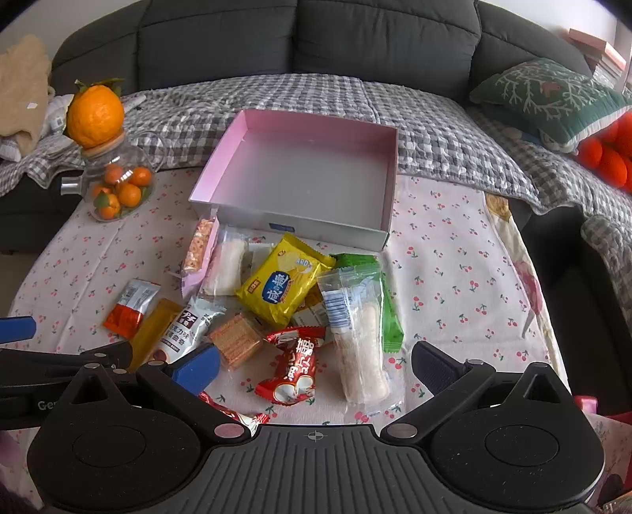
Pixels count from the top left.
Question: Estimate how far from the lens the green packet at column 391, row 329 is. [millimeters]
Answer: Approximately 251 mm.

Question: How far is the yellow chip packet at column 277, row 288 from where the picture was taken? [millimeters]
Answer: Approximately 277 mm.

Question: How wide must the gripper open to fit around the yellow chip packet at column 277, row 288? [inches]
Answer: Approximately 2.1 in.

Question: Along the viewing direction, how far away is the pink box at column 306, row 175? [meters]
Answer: Approximately 0.414 m.

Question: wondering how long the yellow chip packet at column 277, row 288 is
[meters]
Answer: Approximately 0.088 m.

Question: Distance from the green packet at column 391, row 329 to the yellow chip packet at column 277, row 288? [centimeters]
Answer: Approximately 11.2 cm.

